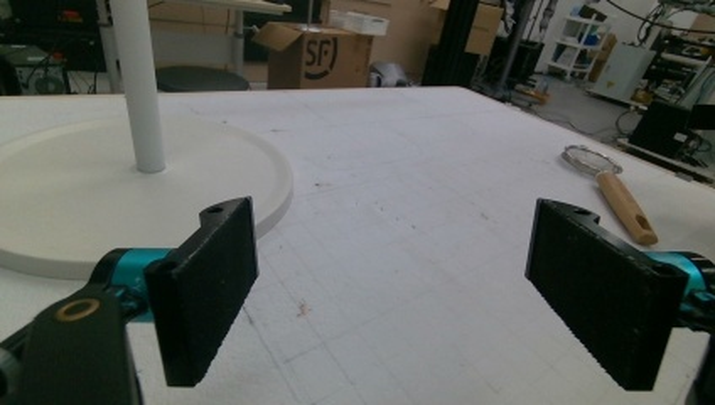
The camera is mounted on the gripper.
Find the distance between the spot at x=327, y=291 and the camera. It's roughly 21.7 cm from the lens.
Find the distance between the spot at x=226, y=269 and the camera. It's roughly 8.3 cm from the lens.
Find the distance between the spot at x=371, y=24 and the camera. It's roughly 205.5 cm from the lens.
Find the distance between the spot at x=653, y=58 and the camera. It's roughly 358.0 cm from the lens.
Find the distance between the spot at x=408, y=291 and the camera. It's roughly 22.9 cm from the lens.
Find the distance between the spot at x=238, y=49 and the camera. It's roughly 192.2 cm from the lens.
